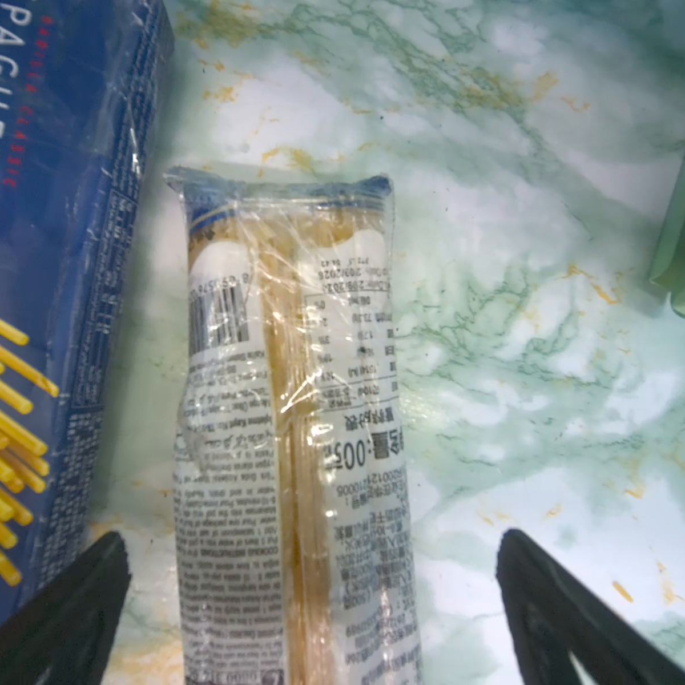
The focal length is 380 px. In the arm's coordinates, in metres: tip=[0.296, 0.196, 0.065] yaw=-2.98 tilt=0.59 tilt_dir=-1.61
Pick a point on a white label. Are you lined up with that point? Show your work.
White label: pixel (225, 448)
Going straight down, the gripper lands at: (291, 526)
Gap right in the image: about -0.020 m
Gap up in the image: about 0.021 m
Image right, in the arm's axes = (cos(yaw), sin(yaw)) = (cos(-2.98), sin(-2.98)) = (-0.987, -0.161)
Image up, in the arm's axes = (-sin(yaw), cos(yaw)) = (0.161, -0.987)
Move = gap right * image right + gap up * image up = -0.020 * (-0.987, -0.161) + 0.021 * (0.161, -0.987) = (0.023, -0.018) m
Goal = tip + move = (0.296, 0.196) + (0.023, -0.018) = (0.319, 0.178) m
Distance to move = sqrt(0.023^2 + (-0.018)^2) = 0.029 m
Lined up (within 0.02 m)? 0.029 >= 0.02, so no
